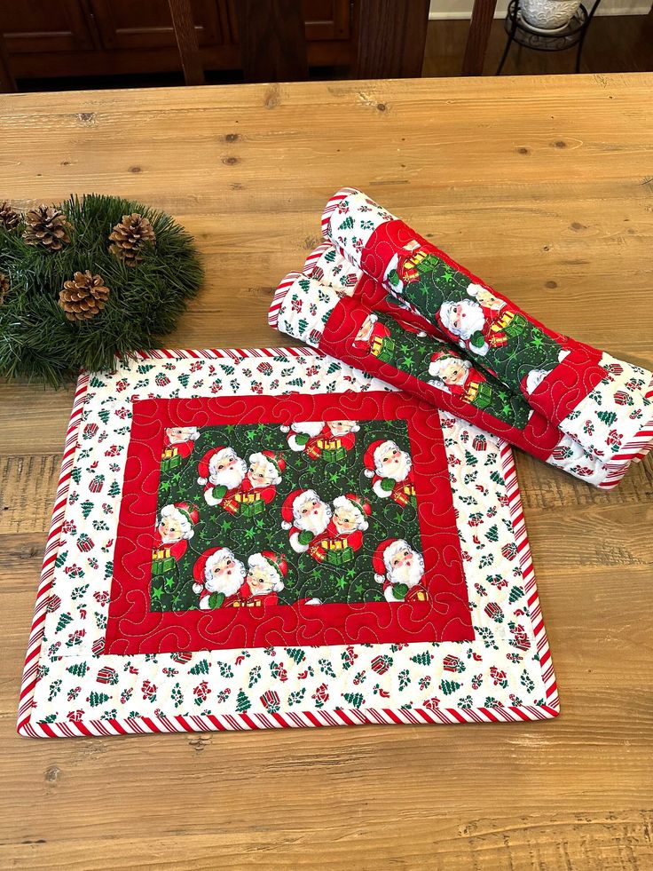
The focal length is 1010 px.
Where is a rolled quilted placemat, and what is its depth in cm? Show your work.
Position in the image: (420, 366)
Edges: (277, 289), (607, 472)
Apparent size = √((607 - 277)² + (472 - 289)²) = 377 px
Actual size ≈ 36.2 cm
Distance from the camera = focal length · actual size / apparent size = 1010 · 36.2 / 377 = 97.0 cm
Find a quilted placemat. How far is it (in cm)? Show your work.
Position in the image: (280, 557)
Edges: (50, 543), (533, 579)
Apparent size = √((533 - 50)² + (579 - 543)²) = 484 px
Actual size ≈ 42.6 cm
Distance from the camera = focal length · actual size / apparent size = 1010 · 42.6 / 484 = 88.9 cm
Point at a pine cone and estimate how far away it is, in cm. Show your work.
Position in the image: (131, 238)
Edges: (121, 259), (141, 215)
Apparent size = √((141 - 121)² + (259 - 215)²) = 48 px
Actual size ≈ 4.7 cm
Distance from the camera = focal length · actual size / apparent size = 1010 · 4.7 / 48 = 98.9 cm
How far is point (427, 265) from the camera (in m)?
0.969
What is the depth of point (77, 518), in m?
0.906
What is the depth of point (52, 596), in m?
0.869
